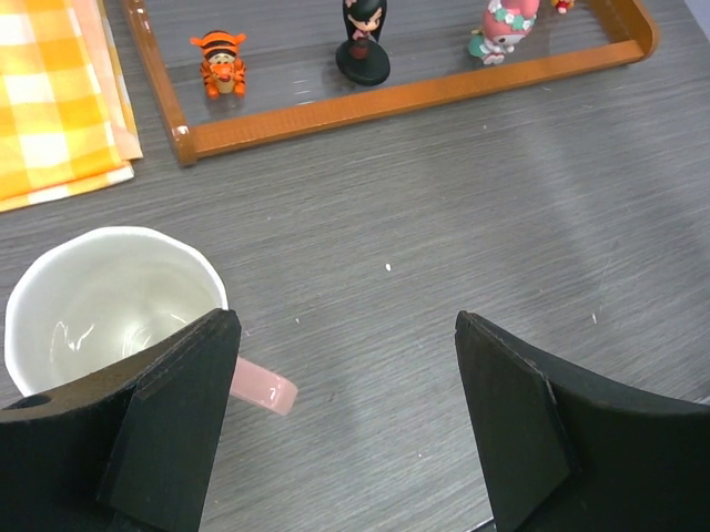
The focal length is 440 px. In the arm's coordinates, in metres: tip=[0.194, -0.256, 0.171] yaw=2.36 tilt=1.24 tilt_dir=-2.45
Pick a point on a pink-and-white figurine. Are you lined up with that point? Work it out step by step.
Pink-and-white figurine: at (508, 19)
Going straight down, the gripper lands at: (288, 372)
Offset right in the image ≈ 0.153 m
Offset up in the image ≈ 0.270 m
Image right, in the arm's axes = (cos(yaw), sin(yaw)) = (cos(2.36), sin(2.36)) = (-0.710, 0.704)
Image up, in the arm's axes = (-sin(yaw), cos(yaw)) = (-0.704, -0.710)
Move = offset right * image right + offset up * image up = 0.153 * (-0.710, 0.704) + 0.270 * (-0.704, -0.710) = (-0.299, -0.084) m
Target = tip + move = (0.194, -0.256) + (-0.299, -0.084) = (-0.105, -0.340) m
Length of the move = sqrt((-0.299)^2 + (-0.084)^2) = 0.311 m
Lined up (within 0.02 m)? 0.311 >= 0.02, so no
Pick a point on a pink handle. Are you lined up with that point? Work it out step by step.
Pink handle: at (257, 385)
Going straight down, the gripper lands at: (288, 372)
Offset right in the image ≈ -0.026 m
Offset up in the image ≈ -0.017 m
Image right, in the arm's axes = (cos(yaw), sin(yaw)) = (cos(2.36), sin(2.36)) = (-0.710, 0.704)
Image up, in the arm's axes = (-sin(yaw), cos(yaw)) = (-0.704, -0.710)
Move = offset right * image right + offset up * image up = -0.026 * (-0.710, 0.704) + (-0.017) * (-0.704, -0.710) = (0.030, -0.006) m
Target = tip + move = (0.194, -0.256) + (0.030, -0.006) = (0.224, -0.262) m
Length of the move = sqrt(0.030^2 + (-0.006)^2) = 0.031 m
Lined up (within 0.02 m)? 0.031 >= 0.02, so no
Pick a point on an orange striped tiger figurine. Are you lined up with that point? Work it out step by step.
Orange striped tiger figurine: at (223, 69)
Going straight down, the gripper lands at: (288, 372)
Offset right in the image ≈ -0.059 m
Offset up in the image ≈ 0.184 m
Image right, in the arm's axes = (cos(yaw), sin(yaw)) = (cos(2.36), sin(2.36)) = (-0.710, 0.704)
Image up, in the arm's axes = (-sin(yaw), cos(yaw)) = (-0.704, -0.710)
Move = offset right * image right + offset up * image up = -0.059 * (-0.710, 0.704) + 0.184 * (-0.704, -0.710) = (-0.088, -0.172) m
Target = tip + move = (0.194, -0.256) + (-0.088, -0.172) = (0.106, -0.428) m
Length of the move = sqrt((-0.088)^2 + (-0.172)^2) = 0.193 m
Lined up (within 0.02 m)? 0.193 >= 0.02, so no
